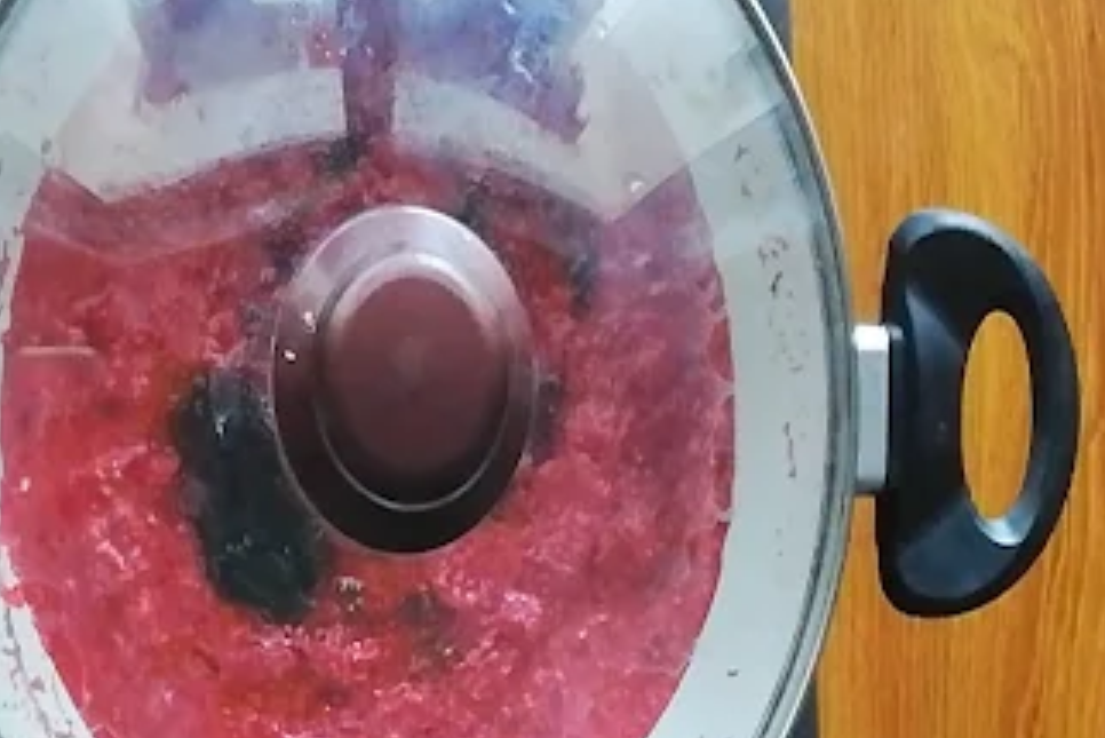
- Quick check: width of the lid knob @ <403, 379>?
- Best guess: 0.059 m.
- what is distance of the cooking pot @ <365, 393> to the camera
- Roughly 0.822 m.
- distance from camera to the red beetroot mixture @ <344, 619>?
- Roughly 0.851 m from the viewpoint.
